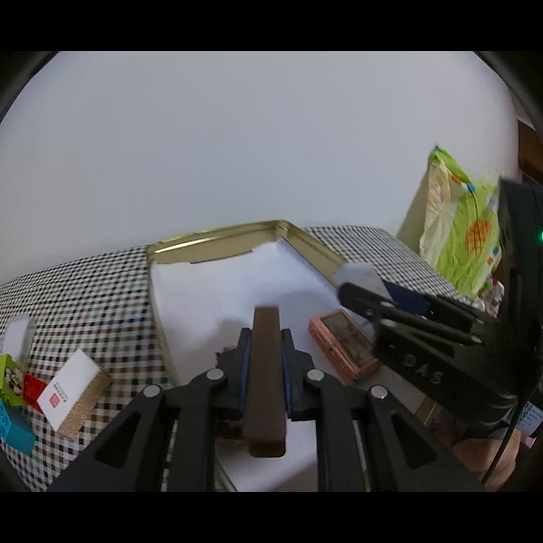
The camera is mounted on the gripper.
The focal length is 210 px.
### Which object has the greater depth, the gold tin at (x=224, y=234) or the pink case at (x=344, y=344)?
The gold tin

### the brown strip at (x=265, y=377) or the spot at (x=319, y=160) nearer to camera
The brown strip at (x=265, y=377)

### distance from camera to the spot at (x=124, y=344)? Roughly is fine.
6 in

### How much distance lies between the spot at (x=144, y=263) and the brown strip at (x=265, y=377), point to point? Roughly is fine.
10 in

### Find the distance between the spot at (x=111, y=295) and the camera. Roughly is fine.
8 in

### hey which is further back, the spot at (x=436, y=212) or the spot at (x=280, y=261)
The spot at (x=436, y=212)

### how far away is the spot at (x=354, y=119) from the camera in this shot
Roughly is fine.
11 in

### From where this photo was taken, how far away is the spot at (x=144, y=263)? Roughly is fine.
10 in

